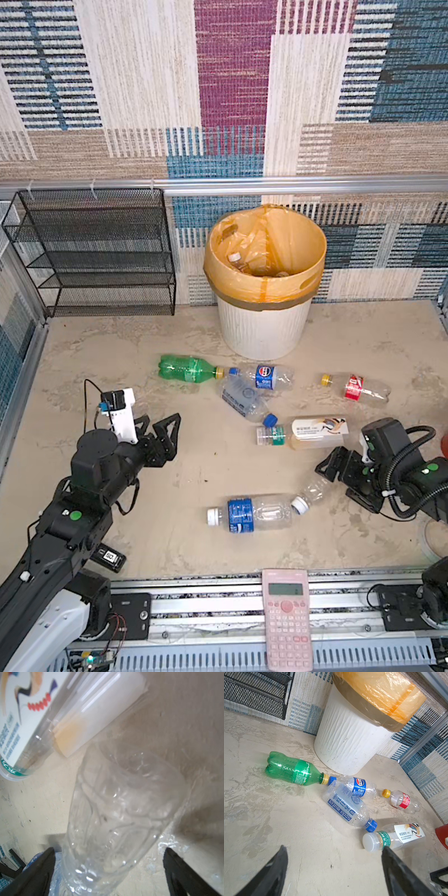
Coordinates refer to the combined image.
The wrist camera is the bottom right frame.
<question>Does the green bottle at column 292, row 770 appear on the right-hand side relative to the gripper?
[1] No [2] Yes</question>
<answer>[1]</answer>
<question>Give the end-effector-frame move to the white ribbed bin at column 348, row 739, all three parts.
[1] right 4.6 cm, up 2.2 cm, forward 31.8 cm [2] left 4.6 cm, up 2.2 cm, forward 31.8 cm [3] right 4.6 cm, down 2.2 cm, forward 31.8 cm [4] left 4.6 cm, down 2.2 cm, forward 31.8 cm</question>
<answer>[1]</answer>
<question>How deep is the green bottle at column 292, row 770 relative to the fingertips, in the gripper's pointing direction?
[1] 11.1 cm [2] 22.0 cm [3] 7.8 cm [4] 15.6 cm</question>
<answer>[2]</answer>
